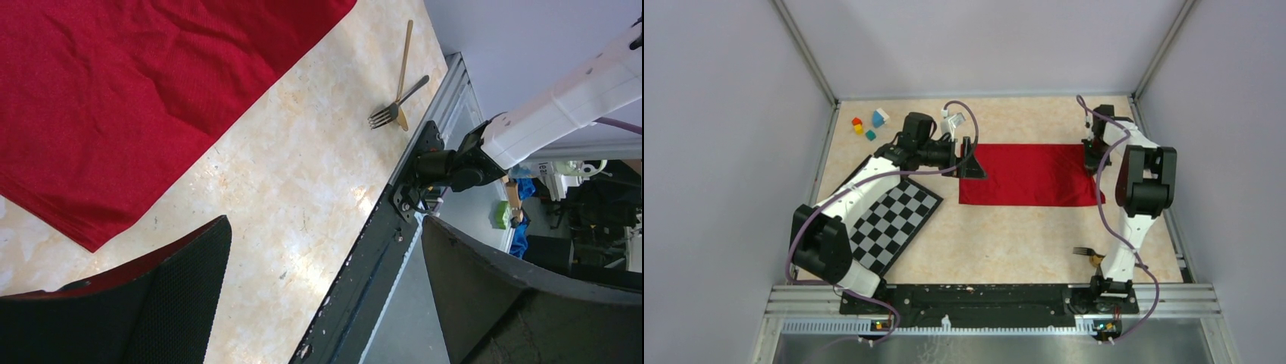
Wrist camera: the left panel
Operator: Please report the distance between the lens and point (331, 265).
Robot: 0.437 m
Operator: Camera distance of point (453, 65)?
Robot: 0.700 m
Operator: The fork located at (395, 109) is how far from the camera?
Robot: 0.514 m
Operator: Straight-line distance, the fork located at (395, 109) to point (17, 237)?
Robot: 0.459 m
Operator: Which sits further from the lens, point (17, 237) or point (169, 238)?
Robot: point (169, 238)
